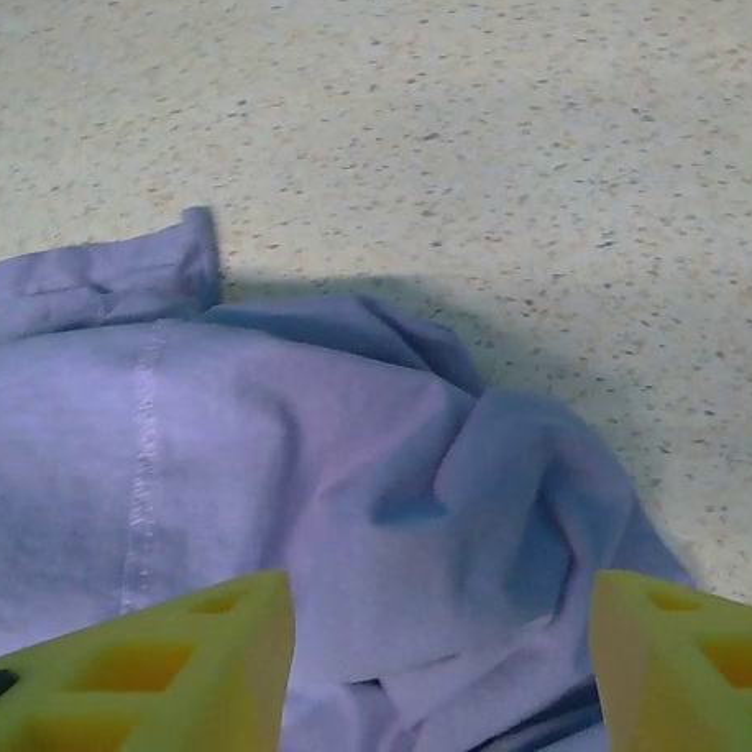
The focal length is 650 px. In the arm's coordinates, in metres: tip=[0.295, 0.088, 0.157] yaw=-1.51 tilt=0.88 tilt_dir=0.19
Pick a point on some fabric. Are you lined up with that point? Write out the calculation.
Fabric: at (389, 480)
Where the gripper would land if it went straight down: (491, 623)
Error right in the image ≈ -0.028 m
Error up in the image ≈ 0.040 m
Image right, in the arm's axes = (cos(yaw), sin(yaw)) = (cos(-1.51), sin(-1.51)) = (0.061, -0.998)
Image up, in the arm's axes = (-sin(yaw), cos(yaw)) = (0.998, 0.061)
Move = error right × image right + error up × image up = -0.028 × (0.061, -0.998) + 0.040 × (0.998, 0.061) = (0.038, 0.030) m
Target = tip + move = (0.295, 0.088) + (0.038, 0.030) = (0.333, 0.118) m
Length of the move = √(0.038² + 0.030²) = 0.048 m
Lined up (within 0.02 m)? 0.048 ≥ 0.02, so no
